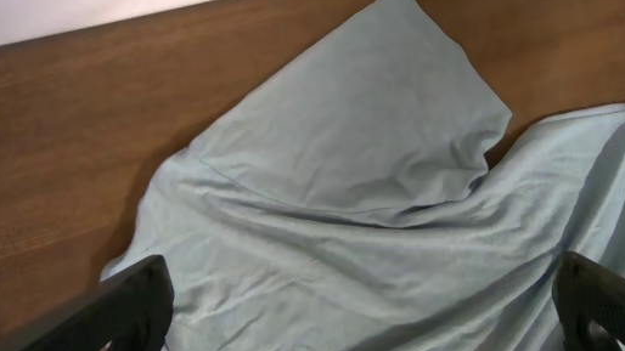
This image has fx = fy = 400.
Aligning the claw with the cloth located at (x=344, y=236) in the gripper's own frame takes 16mm left and 134mm down.
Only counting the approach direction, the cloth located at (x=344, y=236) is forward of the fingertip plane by 171mm.
